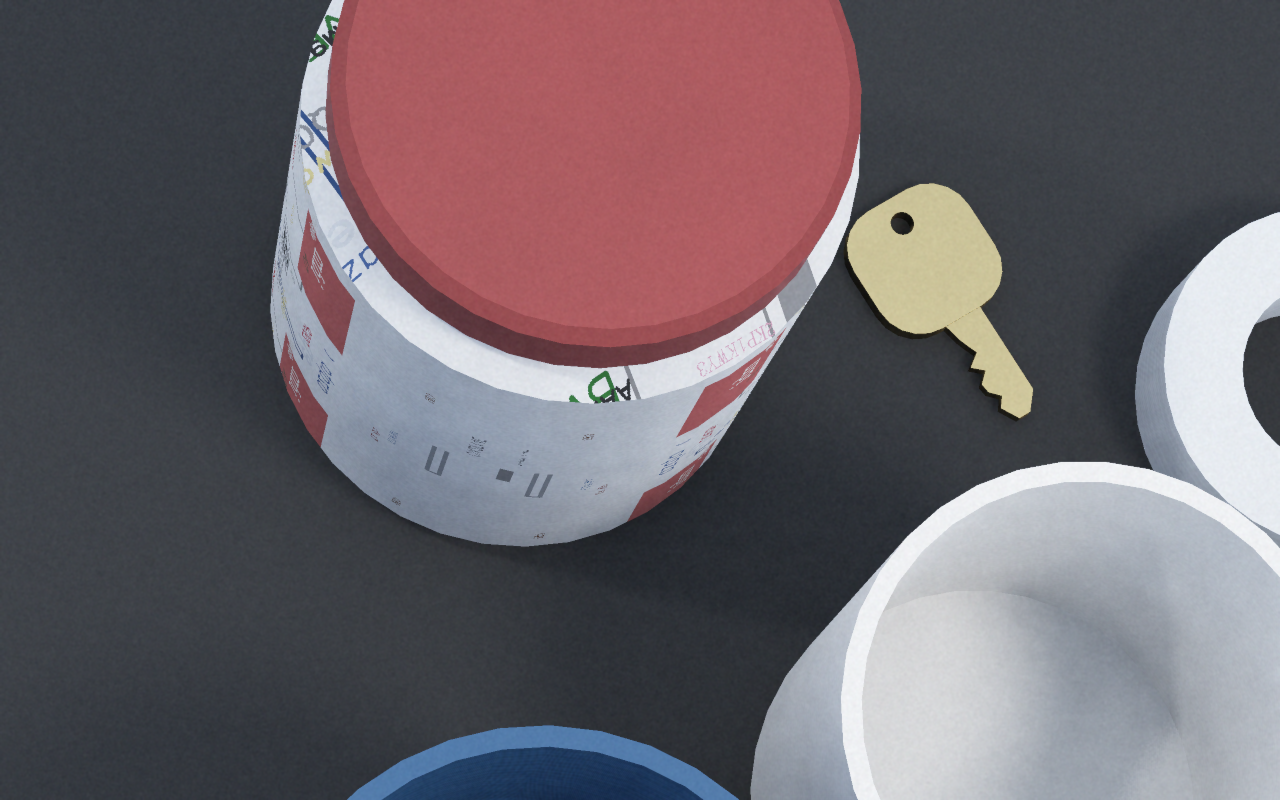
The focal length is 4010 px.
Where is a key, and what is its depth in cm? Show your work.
Pixel: (937, 282)
Edges: (884, 202), (1022, 416)
Span in pixels = √((1022 - 884)² + (416 - 202)²) = 255 px
Actual span ≈ 4.3 cm
Distance from the camera = focal length · actual span / span in pixels = 4010 · 4.3 / 255 = 67.6 cm
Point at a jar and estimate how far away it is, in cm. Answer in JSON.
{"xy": [553, 244], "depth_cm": 54.3}
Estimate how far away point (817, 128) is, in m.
0.552
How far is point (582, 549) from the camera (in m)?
0.654
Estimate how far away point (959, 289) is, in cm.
67.0
